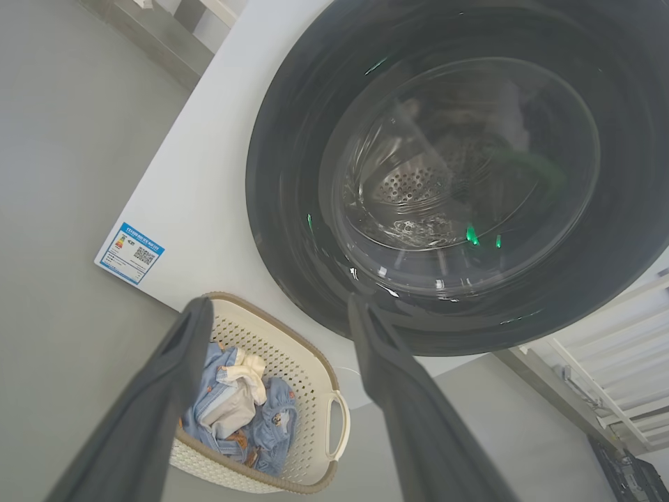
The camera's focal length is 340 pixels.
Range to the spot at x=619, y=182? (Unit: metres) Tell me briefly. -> Seen from the camera, the spot at x=619, y=182 lies at a depth of 0.395 metres.
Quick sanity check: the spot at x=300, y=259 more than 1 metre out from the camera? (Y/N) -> N.
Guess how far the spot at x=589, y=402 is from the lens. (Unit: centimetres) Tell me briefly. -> The spot at x=589, y=402 appears at a camera distance of 189.8 centimetres.
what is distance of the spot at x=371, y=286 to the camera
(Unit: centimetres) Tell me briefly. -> The camera sees the spot at x=371, y=286 at a depth of 48.7 centimetres.
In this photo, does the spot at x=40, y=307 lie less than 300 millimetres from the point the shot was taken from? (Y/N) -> N.
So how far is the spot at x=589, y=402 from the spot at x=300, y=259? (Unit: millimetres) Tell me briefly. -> The real-world distance between the spot at x=589, y=402 and the spot at x=300, y=259 is approximately 2121 millimetres.
